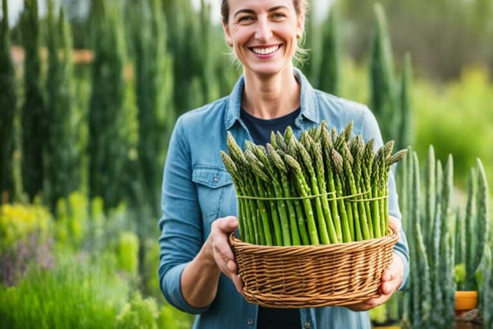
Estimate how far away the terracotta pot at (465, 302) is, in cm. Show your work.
Edge pixels: (461, 290), (461, 314)
True size ≈ 11.3 cm
Size in pixels = 314 - 290 = 24 px
Focal length ≈ 700 px
Distance from the camera = focal length * true size / size in pixels = 700 * 11.3 / 24 = 329.6 cm
